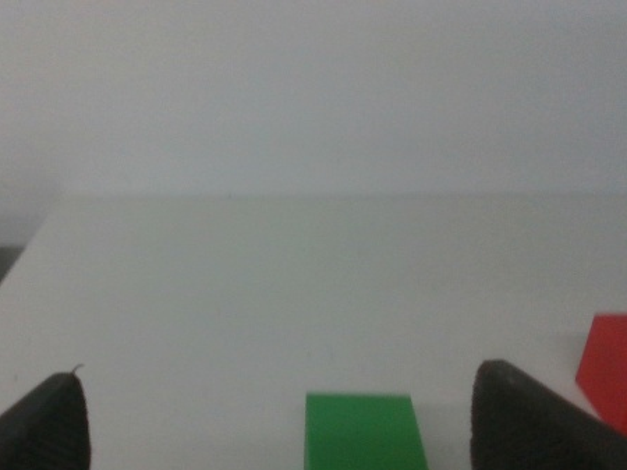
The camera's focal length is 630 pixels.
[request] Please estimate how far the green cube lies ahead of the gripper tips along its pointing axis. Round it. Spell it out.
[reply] Thirteen centimetres.
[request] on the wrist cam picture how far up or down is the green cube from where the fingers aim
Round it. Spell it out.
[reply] Down by eleven centimetres.
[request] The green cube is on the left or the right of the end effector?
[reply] Right.
